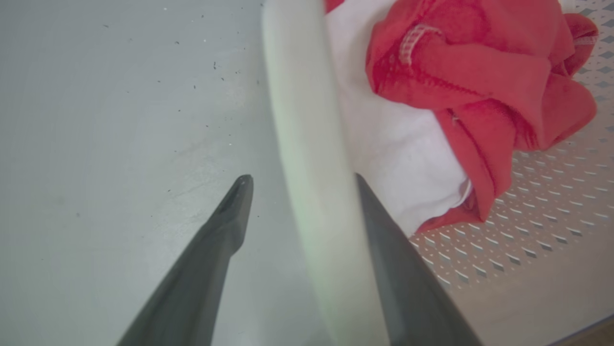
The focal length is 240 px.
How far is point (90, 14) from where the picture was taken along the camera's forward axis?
177mm

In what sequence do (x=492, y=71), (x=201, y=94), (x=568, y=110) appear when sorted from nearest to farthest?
(x=492, y=71) < (x=568, y=110) < (x=201, y=94)

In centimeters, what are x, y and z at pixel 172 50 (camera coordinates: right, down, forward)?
(-11.0, -9.5, 19.0)

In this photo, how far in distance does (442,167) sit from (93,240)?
30.0 cm

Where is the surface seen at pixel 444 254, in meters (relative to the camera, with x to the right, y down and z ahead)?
(0.103, 0.066, 0.174)

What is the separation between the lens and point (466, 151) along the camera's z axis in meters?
0.149

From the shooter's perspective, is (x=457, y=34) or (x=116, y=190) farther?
(x=116, y=190)

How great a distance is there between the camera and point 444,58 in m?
0.114

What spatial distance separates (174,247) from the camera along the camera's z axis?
217mm

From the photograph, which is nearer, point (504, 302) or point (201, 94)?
point (504, 302)

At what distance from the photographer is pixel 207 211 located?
0.216 meters

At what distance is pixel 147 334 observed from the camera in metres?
0.051

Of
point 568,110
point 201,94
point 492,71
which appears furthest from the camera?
point 201,94

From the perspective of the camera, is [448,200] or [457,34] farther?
[448,200]

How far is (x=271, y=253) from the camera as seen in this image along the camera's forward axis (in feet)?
0.739

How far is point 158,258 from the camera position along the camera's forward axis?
0.217m

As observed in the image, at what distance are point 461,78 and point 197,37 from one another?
0.191m

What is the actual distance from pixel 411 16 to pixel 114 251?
0.969 ft

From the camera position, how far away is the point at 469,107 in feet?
0.435

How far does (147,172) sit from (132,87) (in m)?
0.074

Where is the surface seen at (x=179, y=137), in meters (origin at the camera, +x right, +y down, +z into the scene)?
(-0.113, -0.025, 0.209)

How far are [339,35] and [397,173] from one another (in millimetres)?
94

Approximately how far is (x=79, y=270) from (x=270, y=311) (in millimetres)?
189
